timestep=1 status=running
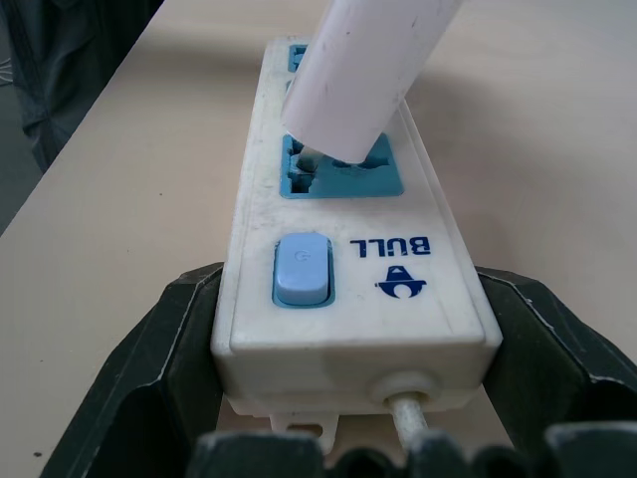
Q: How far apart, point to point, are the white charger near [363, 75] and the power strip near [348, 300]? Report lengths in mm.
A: 45 mm
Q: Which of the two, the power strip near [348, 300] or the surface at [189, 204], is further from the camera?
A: The surface at [189, 204]
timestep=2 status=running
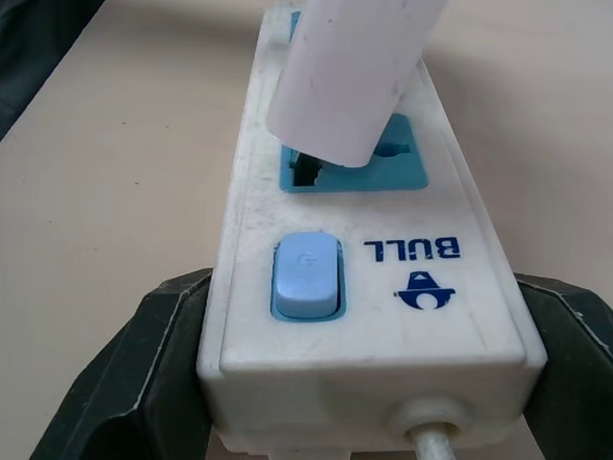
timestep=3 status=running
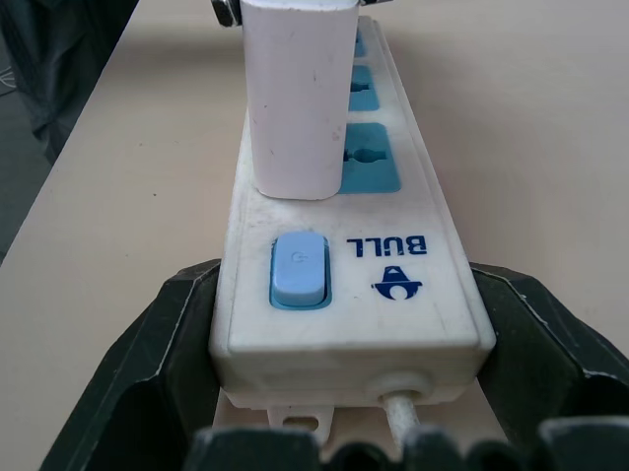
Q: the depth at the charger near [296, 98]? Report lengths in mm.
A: 80 mm
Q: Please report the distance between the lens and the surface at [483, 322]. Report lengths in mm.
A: 75 mm
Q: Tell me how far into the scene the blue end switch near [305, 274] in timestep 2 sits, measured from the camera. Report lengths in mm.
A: 78 mm
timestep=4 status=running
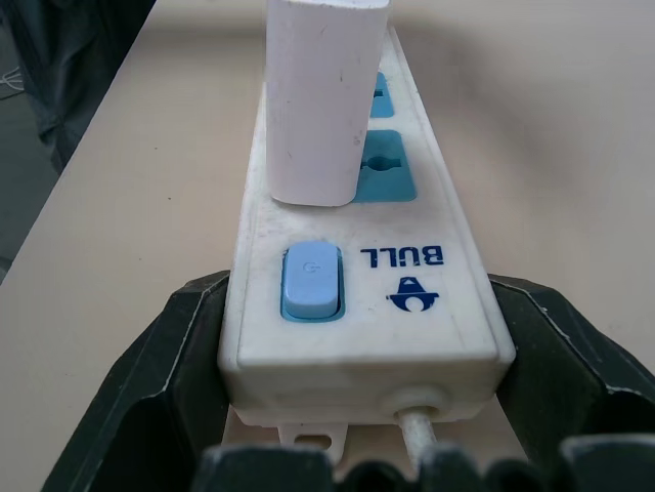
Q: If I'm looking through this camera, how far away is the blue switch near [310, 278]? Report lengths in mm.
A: 79 mm
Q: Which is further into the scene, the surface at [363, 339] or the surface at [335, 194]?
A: The surface at [335, 194]
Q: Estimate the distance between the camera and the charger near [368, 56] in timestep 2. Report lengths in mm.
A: 83 mm
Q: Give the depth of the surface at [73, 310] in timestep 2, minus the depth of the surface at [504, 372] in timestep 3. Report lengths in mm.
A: 42 mm
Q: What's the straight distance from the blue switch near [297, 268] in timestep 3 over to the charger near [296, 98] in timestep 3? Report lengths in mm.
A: 35 mm
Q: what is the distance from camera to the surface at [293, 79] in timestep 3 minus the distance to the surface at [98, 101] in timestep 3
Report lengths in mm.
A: -116 mm
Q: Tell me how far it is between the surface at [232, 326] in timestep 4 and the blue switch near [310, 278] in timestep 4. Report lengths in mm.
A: 17 mm
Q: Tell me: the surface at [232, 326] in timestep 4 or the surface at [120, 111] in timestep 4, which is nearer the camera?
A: The surface at [232, 326] in timestep 4
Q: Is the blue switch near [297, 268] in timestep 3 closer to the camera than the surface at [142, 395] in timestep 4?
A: No
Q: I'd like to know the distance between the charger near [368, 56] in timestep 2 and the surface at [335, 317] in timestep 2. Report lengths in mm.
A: 46 mm
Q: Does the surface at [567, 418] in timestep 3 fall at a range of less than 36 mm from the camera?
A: No
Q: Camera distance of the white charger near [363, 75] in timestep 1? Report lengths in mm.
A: 78 mm
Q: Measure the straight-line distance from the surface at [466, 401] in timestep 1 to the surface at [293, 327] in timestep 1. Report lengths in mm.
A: 43 mm
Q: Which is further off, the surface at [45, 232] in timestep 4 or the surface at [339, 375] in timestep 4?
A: The surface at [45, 232] in timestep 4
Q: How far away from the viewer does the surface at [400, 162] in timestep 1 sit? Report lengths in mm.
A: 107 mm
